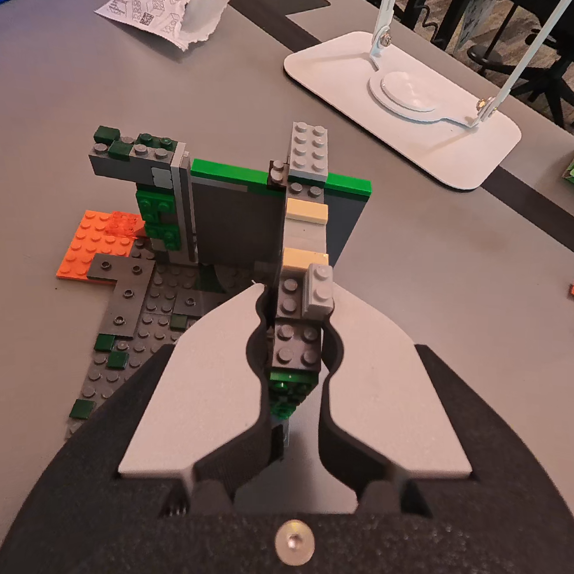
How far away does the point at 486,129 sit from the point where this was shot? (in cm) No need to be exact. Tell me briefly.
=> From where the picture was taken, the point at 486,129 is about 35 cm away.
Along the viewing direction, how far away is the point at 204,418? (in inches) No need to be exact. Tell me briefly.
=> The range from the camera to the point at 204,418 is 3 in.
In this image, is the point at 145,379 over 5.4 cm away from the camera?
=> Yes.
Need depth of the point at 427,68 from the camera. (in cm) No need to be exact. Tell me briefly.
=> Seen from the camera, the point at 427,68 lies at a depth of 40 cm.
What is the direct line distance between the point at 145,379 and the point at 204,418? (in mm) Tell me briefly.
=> The estimated distance from the point at 204,418 to the point at 145,379 is 21 mm.
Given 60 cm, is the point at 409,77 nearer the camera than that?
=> Yes.
